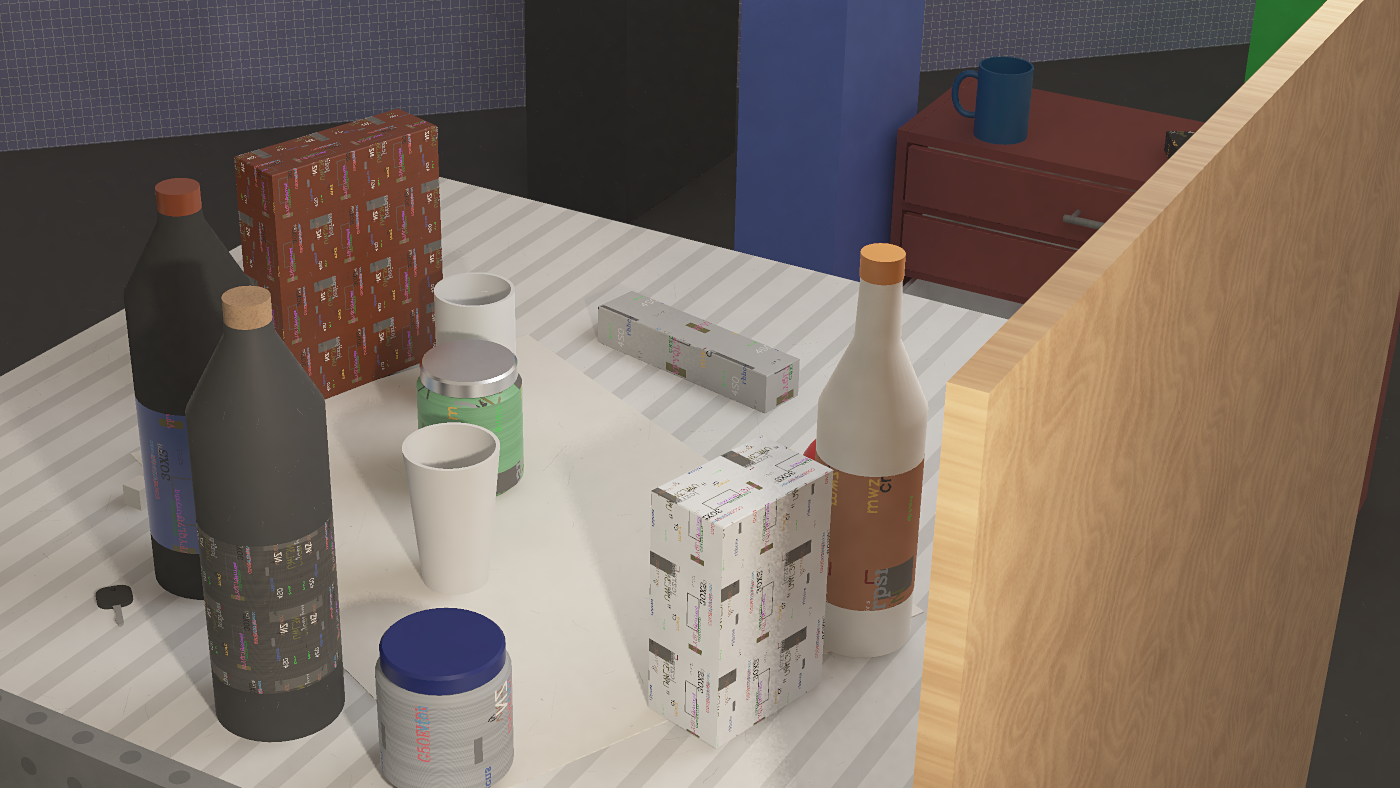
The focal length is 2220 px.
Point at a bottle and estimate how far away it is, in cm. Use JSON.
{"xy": [873, 469], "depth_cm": 151.3}
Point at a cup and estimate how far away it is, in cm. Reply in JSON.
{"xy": [453, 503], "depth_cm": 160.1}
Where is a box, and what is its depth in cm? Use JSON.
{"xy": [699, 351], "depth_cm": 193.1}
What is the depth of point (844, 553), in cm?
155.0
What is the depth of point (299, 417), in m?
1.393
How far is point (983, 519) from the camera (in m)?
1.002
